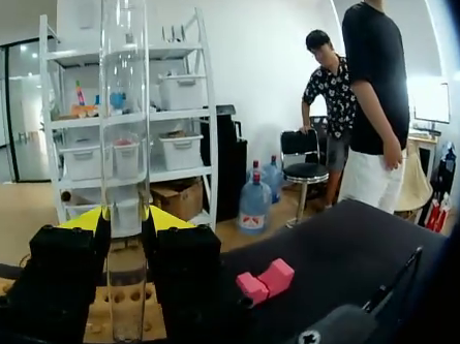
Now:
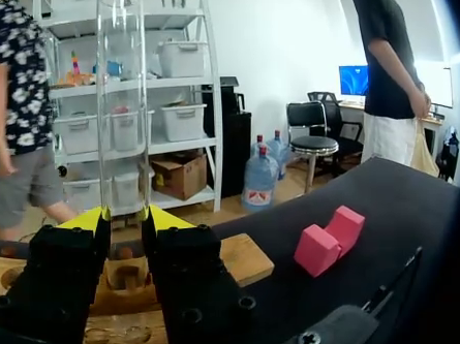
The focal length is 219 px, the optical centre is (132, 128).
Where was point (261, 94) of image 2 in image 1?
[257, 121]
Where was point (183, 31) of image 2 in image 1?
[183, 61]
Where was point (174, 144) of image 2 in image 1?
[172, 172]
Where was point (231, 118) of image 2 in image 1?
[227, 146]
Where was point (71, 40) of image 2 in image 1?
[76, 69]
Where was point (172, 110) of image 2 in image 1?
[170, 141]
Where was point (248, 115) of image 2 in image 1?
[244, 142]
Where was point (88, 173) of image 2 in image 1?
[91, 198]
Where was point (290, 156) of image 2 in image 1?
[284, 182]
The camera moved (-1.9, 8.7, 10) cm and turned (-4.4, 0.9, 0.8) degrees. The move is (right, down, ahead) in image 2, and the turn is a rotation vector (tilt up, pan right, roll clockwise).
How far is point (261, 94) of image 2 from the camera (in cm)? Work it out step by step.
Match in image 1: (257, 121)
Lens distortion: too large to triangulate
Estimated depth ≈ 182.6 cm
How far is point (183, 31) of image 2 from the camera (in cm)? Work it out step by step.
Match in image 1: (183, 61)
Lens distortion: too large to triangulate
Estimated depth ≈ 172.5 cm
